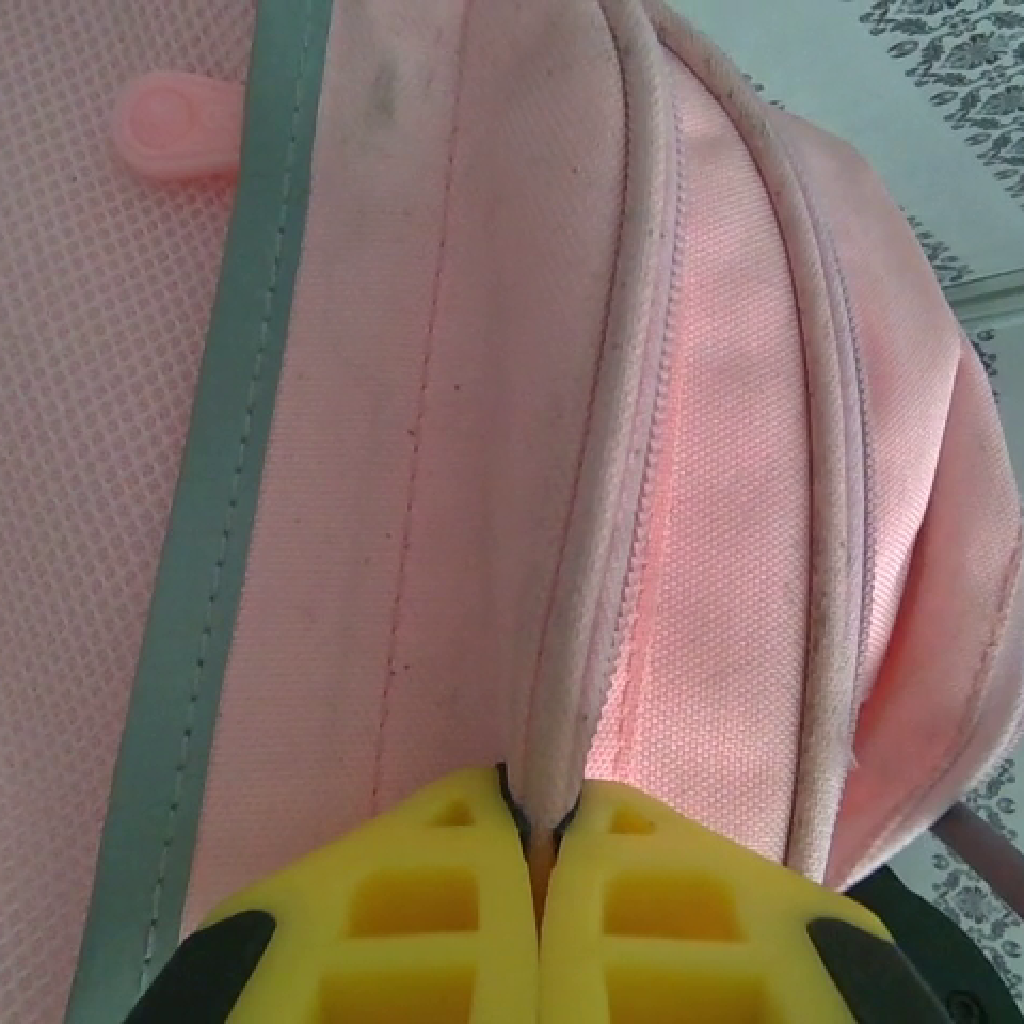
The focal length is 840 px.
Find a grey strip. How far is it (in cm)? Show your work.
Position in the image: (171, 720)
Edges: (174, 507), (253, 522)
Apparent size = sqrt((253 - 174)^2 + (522 - 507)^2) = 80 px
Physical size ≈ 1.1 cm
Depth = focal length * physical size / apparent size = 840 * 1.1 / 80 = 11.6 cm
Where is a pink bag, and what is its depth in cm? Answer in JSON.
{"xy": [621, 478], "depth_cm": 8.9}
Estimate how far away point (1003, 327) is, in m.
0.749
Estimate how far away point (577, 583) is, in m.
0.087
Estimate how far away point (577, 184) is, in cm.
9.9
